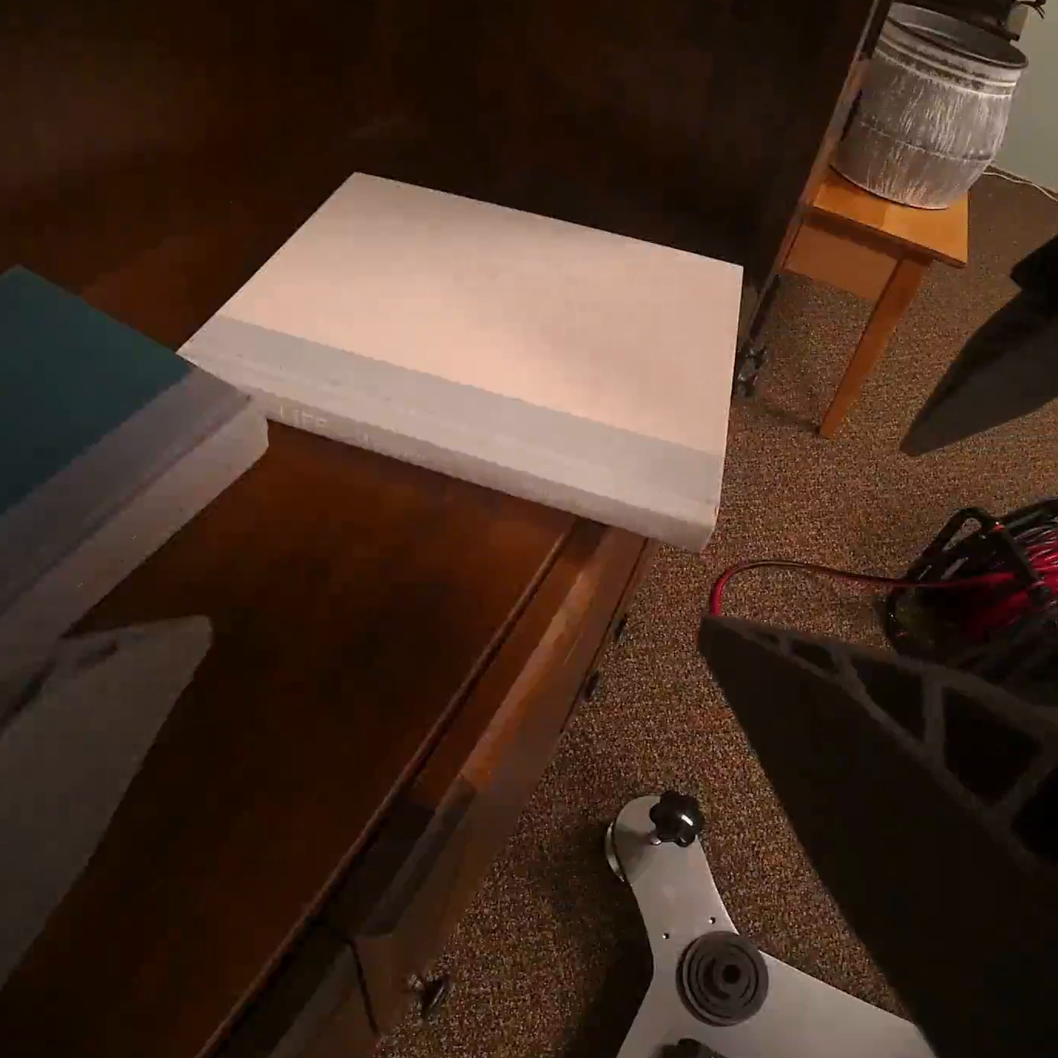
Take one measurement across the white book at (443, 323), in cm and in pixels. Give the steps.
Actual size ≈ 23.6 cm
Edges: (262, 268), (727, 411)
Size in the image = √((727 − 262)² + (411 − 268)²) = 486 px
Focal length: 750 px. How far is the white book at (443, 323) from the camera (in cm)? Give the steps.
Distance from the camera = focal length × actual size / size in the image = 750 × 23.6 / 486 = 36.4 cm
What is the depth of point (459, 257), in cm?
39.8
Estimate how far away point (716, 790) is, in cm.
96.6
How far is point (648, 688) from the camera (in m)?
1.07
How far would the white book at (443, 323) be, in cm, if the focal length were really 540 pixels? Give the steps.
Distance from the camera = focal length × actual size / size in the image = 540 × 23.6 / 486 = 26.2 cm
